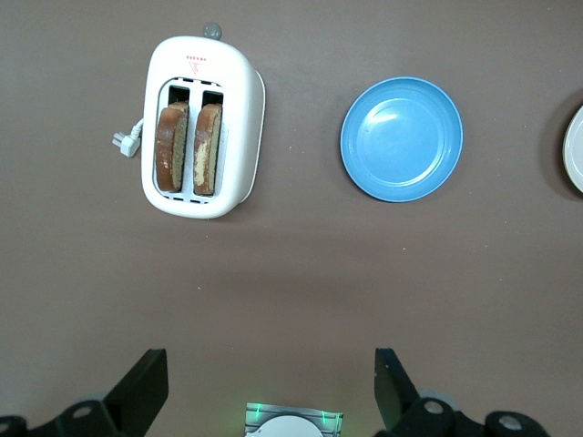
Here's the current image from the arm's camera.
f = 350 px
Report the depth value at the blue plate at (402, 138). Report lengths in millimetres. 581 mm
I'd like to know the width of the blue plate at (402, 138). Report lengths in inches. 7.7 in
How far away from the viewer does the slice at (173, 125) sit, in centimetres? 39.0 cm
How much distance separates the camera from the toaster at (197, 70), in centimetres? 41.7 cm
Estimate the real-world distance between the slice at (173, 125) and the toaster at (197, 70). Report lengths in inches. 3.1 in
